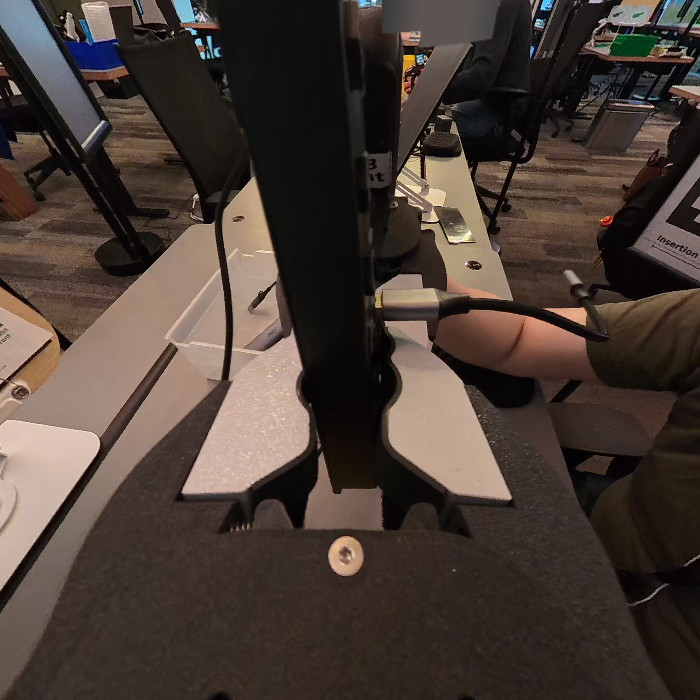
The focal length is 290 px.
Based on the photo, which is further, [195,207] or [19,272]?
[195,207]

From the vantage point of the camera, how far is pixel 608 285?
5.300 feet

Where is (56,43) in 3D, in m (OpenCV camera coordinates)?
(-0.636, -0.665, 0.637)

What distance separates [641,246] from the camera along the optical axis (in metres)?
0.632

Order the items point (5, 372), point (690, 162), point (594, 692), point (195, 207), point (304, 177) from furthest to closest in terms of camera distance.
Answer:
point (195, 207) > point (690, 162) > point (5, 372) > point (304, 177) > point (594, 692)

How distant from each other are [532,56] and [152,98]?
4.876 feet

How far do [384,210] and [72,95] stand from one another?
919mm

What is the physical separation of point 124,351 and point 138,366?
46mm

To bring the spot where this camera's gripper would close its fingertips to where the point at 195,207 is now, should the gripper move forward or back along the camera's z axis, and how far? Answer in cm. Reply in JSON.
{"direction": "forward", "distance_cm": 214.2}

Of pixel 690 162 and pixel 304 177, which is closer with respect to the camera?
pixel 304 177

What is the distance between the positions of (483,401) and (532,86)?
86.23 inches

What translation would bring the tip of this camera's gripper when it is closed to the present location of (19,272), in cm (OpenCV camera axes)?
(-198.3, -45.8, 161.7)

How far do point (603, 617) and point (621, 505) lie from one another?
0.502 metres

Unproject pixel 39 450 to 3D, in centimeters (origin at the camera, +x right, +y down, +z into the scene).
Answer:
(-39.0, 12.6, 36.9)

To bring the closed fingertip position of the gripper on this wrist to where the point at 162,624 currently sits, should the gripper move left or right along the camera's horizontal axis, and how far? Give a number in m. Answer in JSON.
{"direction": "left", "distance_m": 0.025}

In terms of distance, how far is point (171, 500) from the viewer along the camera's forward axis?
0.061m

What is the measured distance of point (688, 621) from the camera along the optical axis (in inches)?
11.18

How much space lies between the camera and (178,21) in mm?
3179

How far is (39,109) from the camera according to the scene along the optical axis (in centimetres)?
122.3

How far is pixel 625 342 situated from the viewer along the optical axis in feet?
1.109

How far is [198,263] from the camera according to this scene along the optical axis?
638 millimetres

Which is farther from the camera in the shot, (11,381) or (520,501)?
(11,381)

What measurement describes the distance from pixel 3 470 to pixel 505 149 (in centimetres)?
231.3

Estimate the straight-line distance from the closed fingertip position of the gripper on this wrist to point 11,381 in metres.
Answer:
0.341

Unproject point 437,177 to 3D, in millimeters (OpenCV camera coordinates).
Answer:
(312, -613, 1044)

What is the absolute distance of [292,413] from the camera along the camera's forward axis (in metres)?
0.082

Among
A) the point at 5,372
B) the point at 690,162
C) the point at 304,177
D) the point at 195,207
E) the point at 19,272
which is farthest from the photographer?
the point at 195,207
